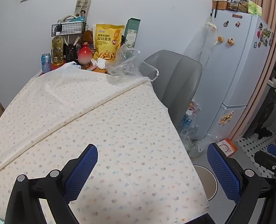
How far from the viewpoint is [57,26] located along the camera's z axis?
0.719 m

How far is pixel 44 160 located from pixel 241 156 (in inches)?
73.74

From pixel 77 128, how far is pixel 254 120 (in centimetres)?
204.2

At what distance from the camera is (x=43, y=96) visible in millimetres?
479

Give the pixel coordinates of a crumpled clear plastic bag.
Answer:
(129, 63)

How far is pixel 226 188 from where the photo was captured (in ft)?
0.224

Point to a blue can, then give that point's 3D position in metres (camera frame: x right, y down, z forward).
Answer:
(45, 62), at (-0.545, -0.274, 0.636)

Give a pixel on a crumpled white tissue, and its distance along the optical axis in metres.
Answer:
(100, 63), 0.833 metres

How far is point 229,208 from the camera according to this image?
0.784 meters

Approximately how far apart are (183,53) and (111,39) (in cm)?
75.0

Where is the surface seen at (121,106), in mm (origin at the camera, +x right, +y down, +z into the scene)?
(-61, -19, 520)

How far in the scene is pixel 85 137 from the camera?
370 mm

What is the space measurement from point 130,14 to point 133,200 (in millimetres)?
1188

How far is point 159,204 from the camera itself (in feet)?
0.807

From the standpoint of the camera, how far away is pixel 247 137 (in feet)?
5.175

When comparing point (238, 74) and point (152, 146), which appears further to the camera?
point (238, 74)

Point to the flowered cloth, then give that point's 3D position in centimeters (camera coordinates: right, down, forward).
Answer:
(98, 133), at (-11.8, 6.3, 39.1)

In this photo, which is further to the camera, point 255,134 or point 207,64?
point 255,134

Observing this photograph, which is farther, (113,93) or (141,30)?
(141,30)

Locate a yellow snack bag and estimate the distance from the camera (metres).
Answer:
[108,41], 0.824 metres

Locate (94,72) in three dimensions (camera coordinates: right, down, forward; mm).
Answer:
(-229, -198, 667)

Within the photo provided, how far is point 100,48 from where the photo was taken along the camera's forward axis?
844mm

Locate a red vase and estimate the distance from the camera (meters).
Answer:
(85,54), 0.800 meters
